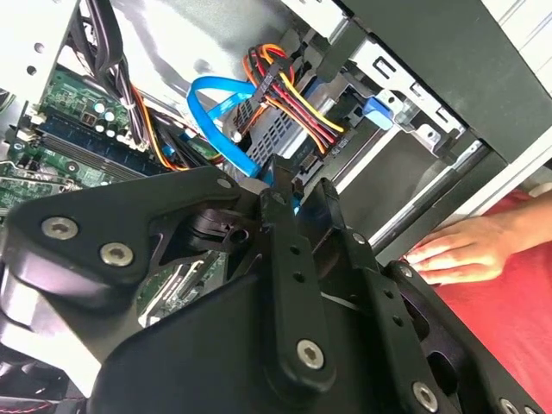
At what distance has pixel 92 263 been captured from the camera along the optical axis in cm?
6.6

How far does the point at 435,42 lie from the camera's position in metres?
0.146

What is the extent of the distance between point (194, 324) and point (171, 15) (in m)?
0.278

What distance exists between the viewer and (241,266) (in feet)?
0.376

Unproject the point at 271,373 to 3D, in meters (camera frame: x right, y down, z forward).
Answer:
(-0.001, 0.032, 0.063)

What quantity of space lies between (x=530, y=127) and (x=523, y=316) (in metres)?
0.541

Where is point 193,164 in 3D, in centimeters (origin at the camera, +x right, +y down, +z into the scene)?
(-6.4, -3.2, 27.1)

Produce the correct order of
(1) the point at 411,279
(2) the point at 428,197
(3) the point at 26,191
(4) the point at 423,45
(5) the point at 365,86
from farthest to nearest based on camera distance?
1. (3) the point at 26,191
2. (2) the point at 428,197
3. (5) the point at 365,86
4. (4) the point at 423,45
5. (1) the point at 411,279

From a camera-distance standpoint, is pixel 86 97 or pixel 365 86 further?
pixel 86 97

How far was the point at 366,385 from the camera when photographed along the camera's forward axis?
0.239ft

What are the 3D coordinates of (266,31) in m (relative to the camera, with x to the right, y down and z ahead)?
(-0.007, -0.149, 0.293)

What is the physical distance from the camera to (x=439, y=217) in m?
0.214

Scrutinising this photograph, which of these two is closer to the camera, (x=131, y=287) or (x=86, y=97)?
(x=131, y=287)

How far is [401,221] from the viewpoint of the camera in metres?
0.218

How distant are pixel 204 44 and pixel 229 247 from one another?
235mm

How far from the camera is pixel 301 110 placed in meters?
0.174

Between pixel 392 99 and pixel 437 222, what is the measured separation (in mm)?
87

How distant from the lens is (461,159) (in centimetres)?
19.7

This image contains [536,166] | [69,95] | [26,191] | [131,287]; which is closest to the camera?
[131,287]

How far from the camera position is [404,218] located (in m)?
0.217

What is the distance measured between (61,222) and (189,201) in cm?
3.3

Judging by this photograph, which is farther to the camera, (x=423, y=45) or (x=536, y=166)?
(x=536, y=166)

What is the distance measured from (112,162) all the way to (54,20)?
18.3 centimetres
